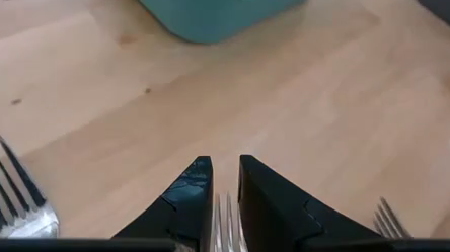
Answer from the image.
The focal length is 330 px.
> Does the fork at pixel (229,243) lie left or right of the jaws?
Right.
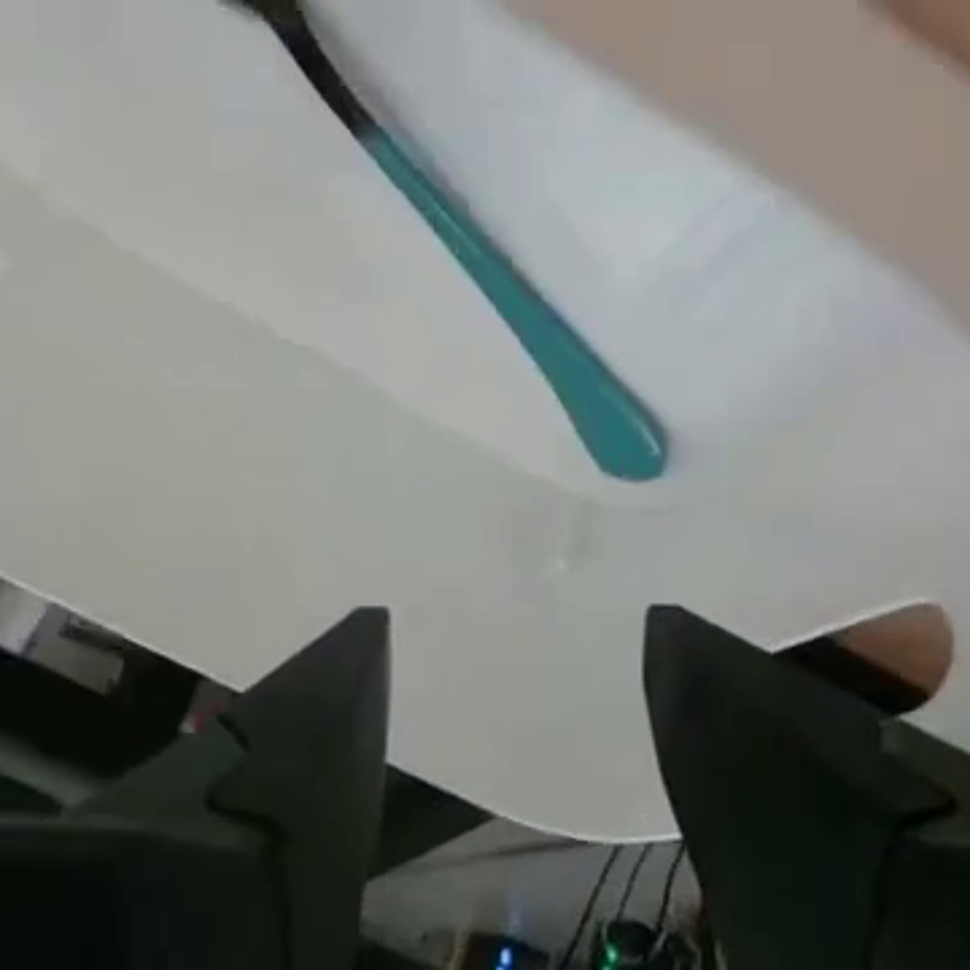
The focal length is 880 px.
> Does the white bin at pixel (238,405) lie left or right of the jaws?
Left.
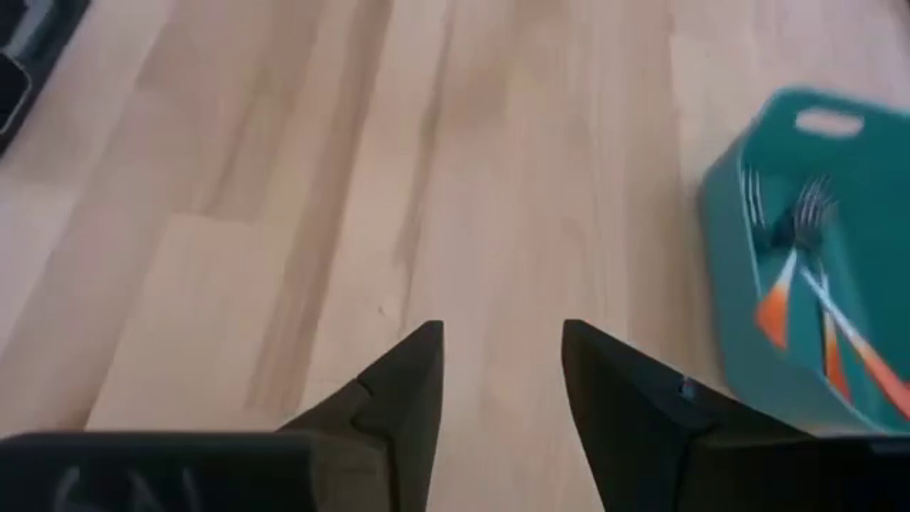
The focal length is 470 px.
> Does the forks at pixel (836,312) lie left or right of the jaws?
Right.
